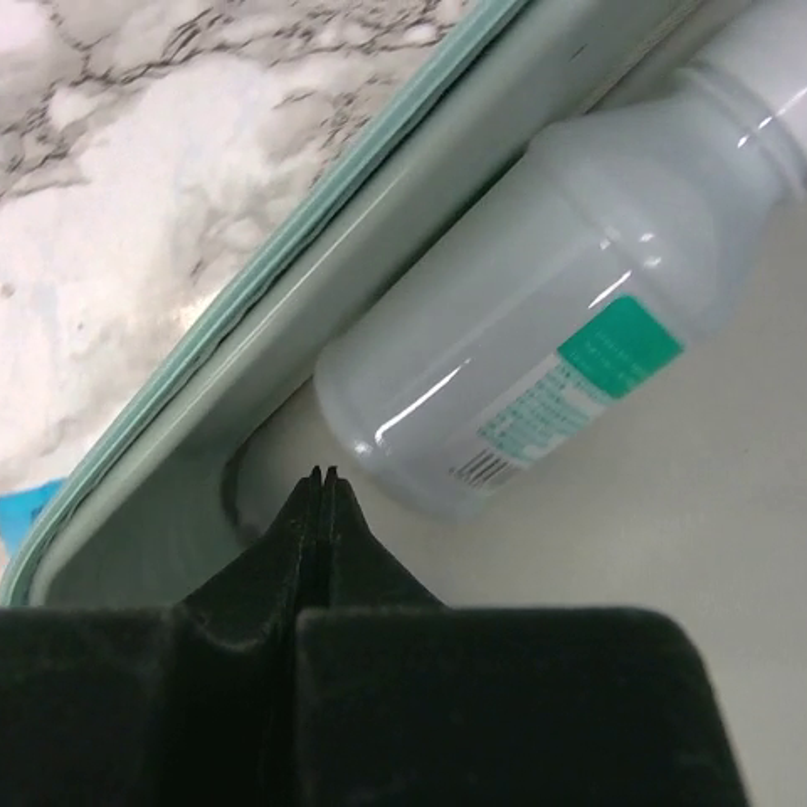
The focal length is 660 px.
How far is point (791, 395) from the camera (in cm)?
13.6
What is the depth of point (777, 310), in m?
0.132
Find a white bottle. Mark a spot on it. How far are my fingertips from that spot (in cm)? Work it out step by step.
Where the fingertips would meet: at (325, 494), depth: about 14.9 cm
White bottle: at (607, 253), depth: about 9.7 cm
Ahead = object depth - fingertip depth = 9.7 - 14.9 = -5.2 cm
Right of the fingertips: about 4.4 cm
Down from the fingertips: about -4.2 cm
Straight-line distance = sqrt(ahead^2 + right^2 + down^2) = sqrt((-5.2)^2 + 4.4^2 + (-4.2)^2) = 8.0 cm
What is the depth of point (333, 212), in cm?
7.9
